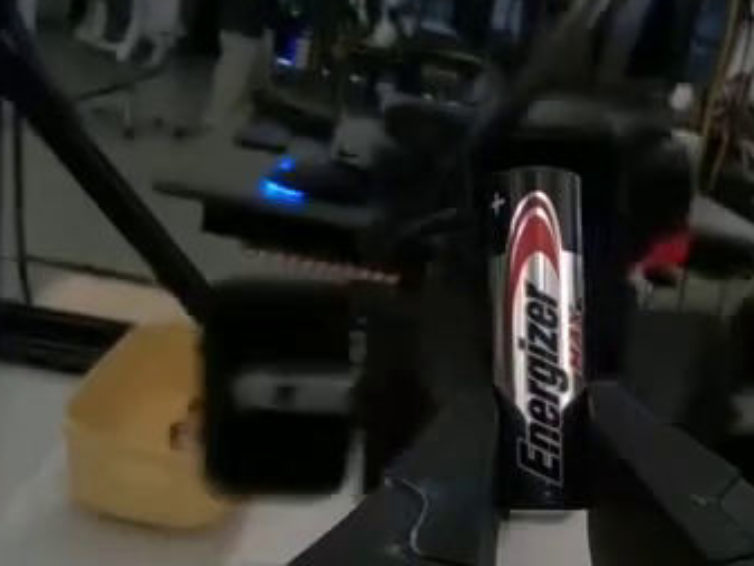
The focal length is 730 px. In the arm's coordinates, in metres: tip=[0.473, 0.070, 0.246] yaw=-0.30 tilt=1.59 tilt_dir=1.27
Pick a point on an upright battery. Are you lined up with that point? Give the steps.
Upright battery: pixel (542, 354)
Going straight down, the gripper lands at: (532, 416)
Error right in the image ≈ -0.001 m
Error up in the image ≈ -0.003 m
Image right, in the arm's axes = (cos(yaw), sin(yaw)) = (cos(-0.30), sin(-0.30)) = (0.955, -0.296)
Image up, in the arm's axes = (-sin(yaw), cos(yaw)) = (0.296, 0.955)
Move = error right · image right + error up · image up = -0.001 · (0.955, -0.296) + (-0.003) · (0.296, 0.955) = (-0.002, -0.003) m
Goal = tip + move = (0.473, 0.070) + (-0.002, -0.003) = (0.471, 0.067) m
Distance to move = √((-0.002)² + (-0.003)²) = 0.004 m
Lined up (within 0.02 m)? 0.004 < 0.02, so yes
